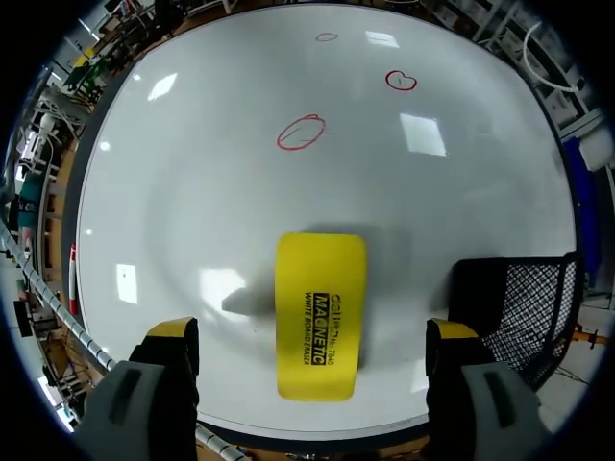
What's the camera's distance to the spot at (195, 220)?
5.4 in
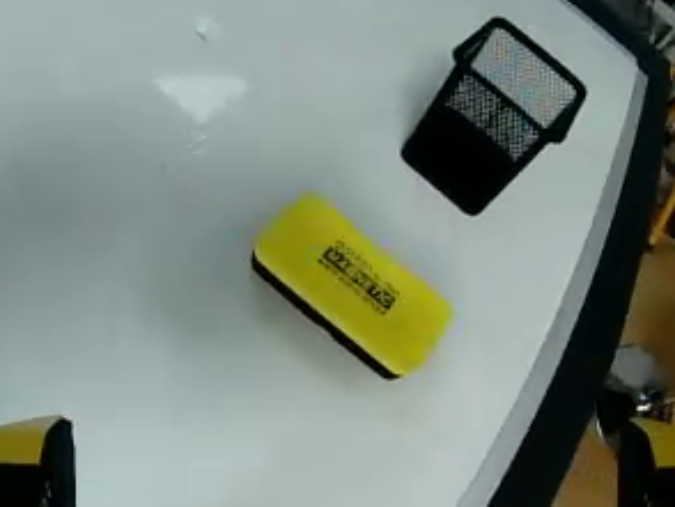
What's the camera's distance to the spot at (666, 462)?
2.6 in
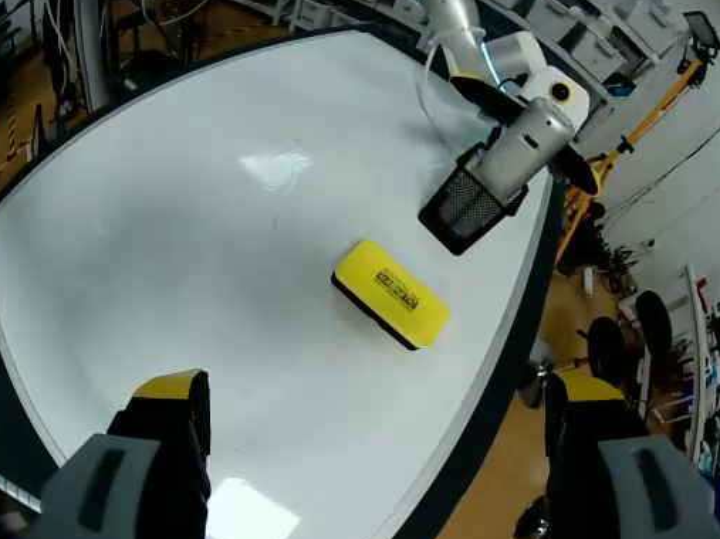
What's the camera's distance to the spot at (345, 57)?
18.8 in
